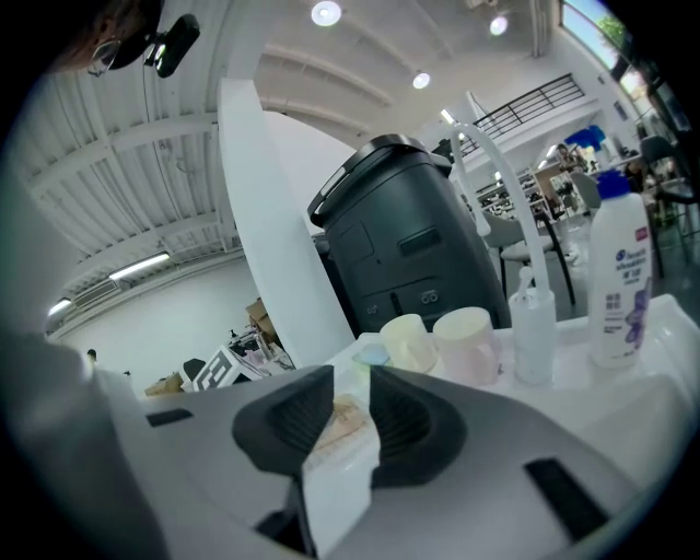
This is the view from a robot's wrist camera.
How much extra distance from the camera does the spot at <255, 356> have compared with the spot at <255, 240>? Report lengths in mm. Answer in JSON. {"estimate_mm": 335}
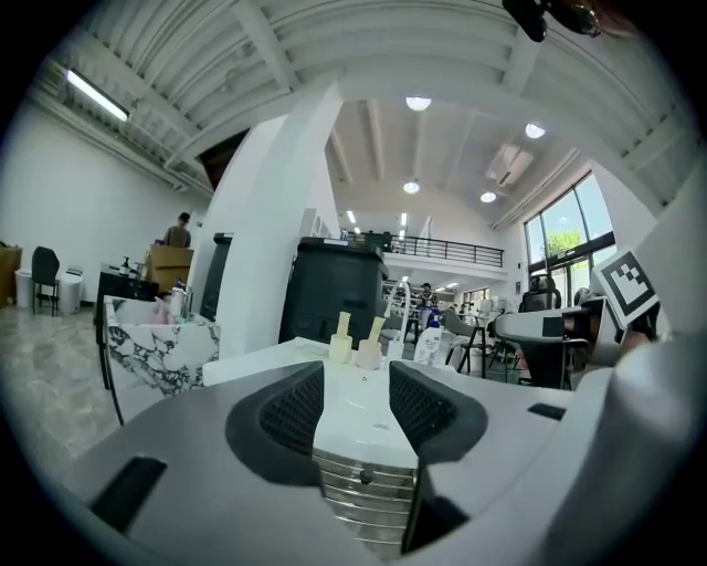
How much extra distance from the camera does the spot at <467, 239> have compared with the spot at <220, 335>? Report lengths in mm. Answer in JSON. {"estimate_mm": 4920}
